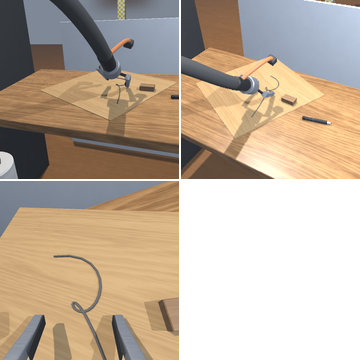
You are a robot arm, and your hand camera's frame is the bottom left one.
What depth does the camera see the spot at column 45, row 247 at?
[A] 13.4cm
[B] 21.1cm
[B]
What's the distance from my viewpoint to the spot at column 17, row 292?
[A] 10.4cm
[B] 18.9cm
[B]
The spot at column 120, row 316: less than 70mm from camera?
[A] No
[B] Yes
[A]
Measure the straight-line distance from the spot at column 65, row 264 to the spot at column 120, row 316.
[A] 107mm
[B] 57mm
[A]
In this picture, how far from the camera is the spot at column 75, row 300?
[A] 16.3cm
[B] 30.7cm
[A]
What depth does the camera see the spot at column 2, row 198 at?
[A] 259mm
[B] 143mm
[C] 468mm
[C]
